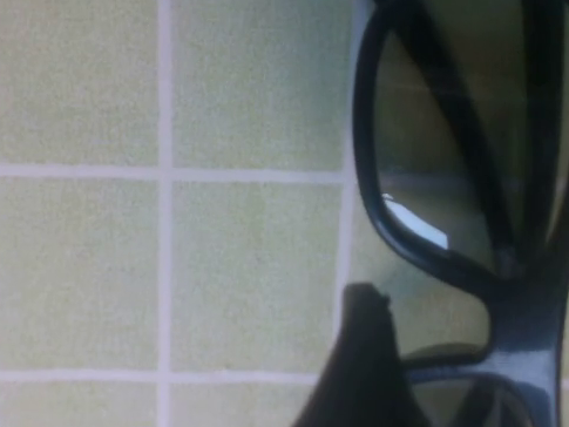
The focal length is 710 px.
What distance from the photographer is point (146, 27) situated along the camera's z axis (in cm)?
15.8

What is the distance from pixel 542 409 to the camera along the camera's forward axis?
0.590 feet

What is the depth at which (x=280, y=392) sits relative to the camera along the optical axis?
0.182 metres

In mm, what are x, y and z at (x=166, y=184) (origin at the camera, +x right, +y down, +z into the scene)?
(-28, -7, 167)

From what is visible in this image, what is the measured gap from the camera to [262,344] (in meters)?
0.178

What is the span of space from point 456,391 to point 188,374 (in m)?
0.067

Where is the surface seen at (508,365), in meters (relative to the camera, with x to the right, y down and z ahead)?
(0.055, 0.038, 0.177)

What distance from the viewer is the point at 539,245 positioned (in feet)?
0.569

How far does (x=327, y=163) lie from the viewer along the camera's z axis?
16.8cm

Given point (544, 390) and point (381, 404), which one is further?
point (544, 390)

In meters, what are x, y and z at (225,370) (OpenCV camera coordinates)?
(-0.015, 0.039, 0.179)

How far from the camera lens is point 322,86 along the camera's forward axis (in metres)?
0.164

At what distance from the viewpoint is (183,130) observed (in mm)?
164

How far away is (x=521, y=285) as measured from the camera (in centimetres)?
17.5

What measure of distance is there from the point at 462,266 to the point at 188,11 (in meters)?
0.088

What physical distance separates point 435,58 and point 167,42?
0.061m

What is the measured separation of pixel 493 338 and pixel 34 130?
4.72 inches

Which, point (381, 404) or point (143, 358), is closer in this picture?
point (381, 404)

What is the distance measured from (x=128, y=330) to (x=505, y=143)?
0.101m

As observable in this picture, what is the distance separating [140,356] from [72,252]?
0.031 m
